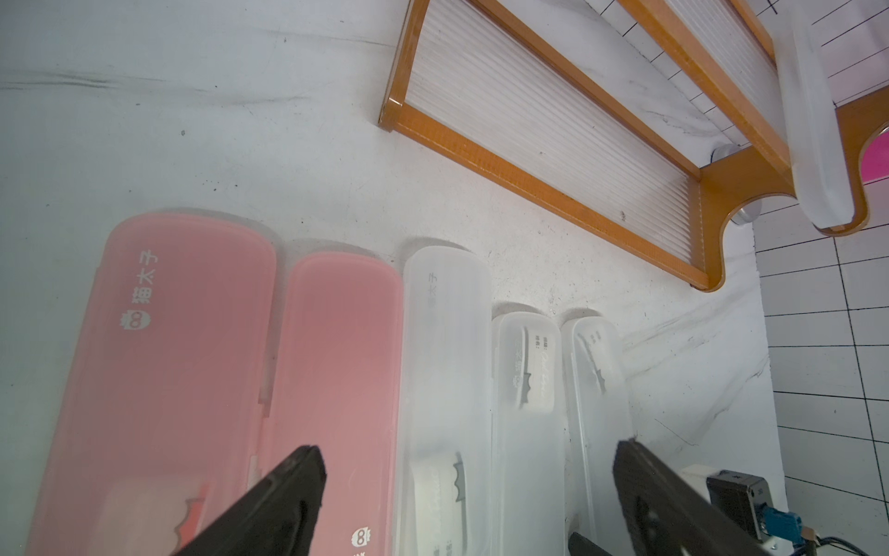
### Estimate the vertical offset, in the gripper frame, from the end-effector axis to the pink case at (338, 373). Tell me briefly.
Move 0.052 metres down.

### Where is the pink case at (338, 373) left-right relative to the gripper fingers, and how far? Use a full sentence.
Seen from the wrist camera, the pink case at (338, 373) is offset from the fingertips by 0.076 metres to the left.

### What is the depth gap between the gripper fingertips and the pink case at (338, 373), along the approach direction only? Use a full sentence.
Moving straight along its axis, the tool tip reaches the level of the pink case at (338, 373) after 0.089 metres.

